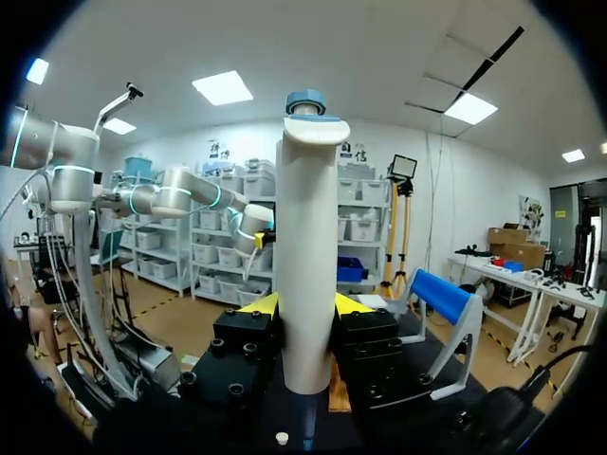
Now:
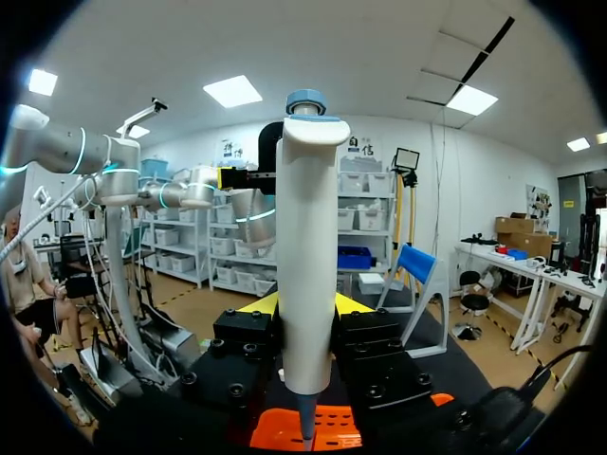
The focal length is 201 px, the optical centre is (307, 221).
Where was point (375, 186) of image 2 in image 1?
[368, 194]
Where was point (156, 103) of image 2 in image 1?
[131, 89]
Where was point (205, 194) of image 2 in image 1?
[178, 199]
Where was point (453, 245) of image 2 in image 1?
[446, 256]
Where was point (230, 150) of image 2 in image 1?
[217, 151]
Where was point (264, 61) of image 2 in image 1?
[258, 56]
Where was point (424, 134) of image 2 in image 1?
[419, 142]
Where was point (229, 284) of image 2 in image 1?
[211, 294]
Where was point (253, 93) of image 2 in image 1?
[244, 91]
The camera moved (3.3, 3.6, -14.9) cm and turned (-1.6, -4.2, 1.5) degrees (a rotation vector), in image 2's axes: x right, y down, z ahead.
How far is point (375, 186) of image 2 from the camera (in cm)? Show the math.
Same point in image 1: (368, 194)
Lens distortion: small
Corrected for the turn = (368, 194) rotated by (1.6, 4.2, -1.5) degrees = (384, 186)
Disparity in x = 384 - 375 = 9 px, too small to triangulate
Estimated depth ≈ 213.1 cm
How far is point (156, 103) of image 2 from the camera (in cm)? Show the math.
Same point in image 1: (131, 89)
Lens distortion: too large to triangulate
Estimated depth ≈ 55.9 cm
